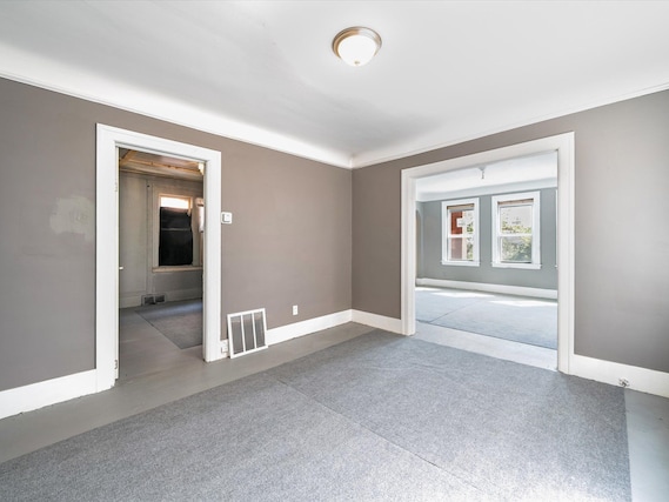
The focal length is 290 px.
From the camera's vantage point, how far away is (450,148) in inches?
135

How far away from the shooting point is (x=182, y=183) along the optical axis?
6.27 meters

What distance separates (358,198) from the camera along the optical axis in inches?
175

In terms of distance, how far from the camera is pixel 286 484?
1.45 m

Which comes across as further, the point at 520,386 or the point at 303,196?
the point at 303,196

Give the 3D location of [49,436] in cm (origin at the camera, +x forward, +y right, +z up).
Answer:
(181, -177, -115)

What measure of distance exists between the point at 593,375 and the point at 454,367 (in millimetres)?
1139

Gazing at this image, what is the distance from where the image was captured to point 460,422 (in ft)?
6.43

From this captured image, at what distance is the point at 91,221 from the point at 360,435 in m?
2.59

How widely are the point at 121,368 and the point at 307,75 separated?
315 cm

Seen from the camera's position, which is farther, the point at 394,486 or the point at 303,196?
the point at 303,196

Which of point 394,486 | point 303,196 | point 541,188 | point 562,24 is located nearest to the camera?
point 394,486

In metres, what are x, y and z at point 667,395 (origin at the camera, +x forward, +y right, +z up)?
(2.26, 2.57, -1.12)

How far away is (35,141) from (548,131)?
168 inches

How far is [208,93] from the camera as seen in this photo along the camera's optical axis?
8.43ft

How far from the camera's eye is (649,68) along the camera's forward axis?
2203mm

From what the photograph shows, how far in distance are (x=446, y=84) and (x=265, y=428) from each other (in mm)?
2957

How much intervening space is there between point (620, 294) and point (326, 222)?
315cm

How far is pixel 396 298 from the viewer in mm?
3982

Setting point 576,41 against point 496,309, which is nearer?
point 576,41

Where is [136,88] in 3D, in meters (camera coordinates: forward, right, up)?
(2.47, -1.68, 1.38)

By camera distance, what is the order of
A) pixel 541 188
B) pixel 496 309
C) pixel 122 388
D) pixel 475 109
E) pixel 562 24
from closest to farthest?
pixel 562 24 → pixel 122 388 → pixel 475 109 → pixel 496 309 → pixel 541 188

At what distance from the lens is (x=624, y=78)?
7.60ft
